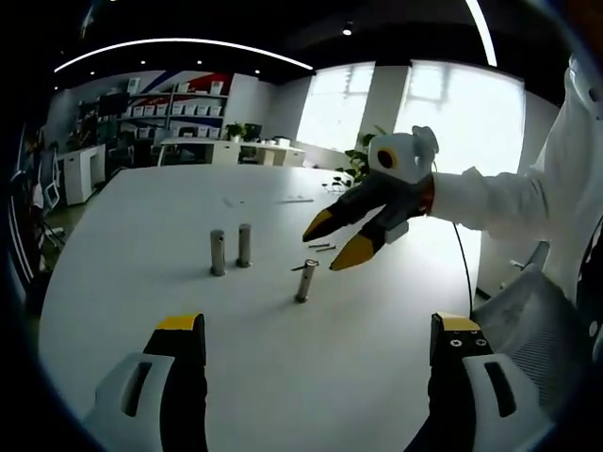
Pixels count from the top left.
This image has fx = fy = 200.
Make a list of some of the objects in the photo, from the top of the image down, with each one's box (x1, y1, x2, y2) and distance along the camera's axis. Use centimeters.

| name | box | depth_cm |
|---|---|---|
| white storage box | [210, 81, 223, 95] | 366.9 |
| white storage box | [171, 104, 184, 115] | 335.1 |
| white storage box | [185, 105, 197, 116] | 356.1 |
| white storage box | [209, 106, 222, 117] | 399.7 |
| green potted plant | [225, 122, 245, 142] | 288.3 |
| green potted plant | [333, 125, 386, 187] | 88.7 |
| metal cylinder | [236, 224, 252, 267] | 29.1 |
| metal cylinder | [210, 230, 225, 276] | 23.8 |
| metal cylinder | [295, 259, 318, 303] | 23.5 |

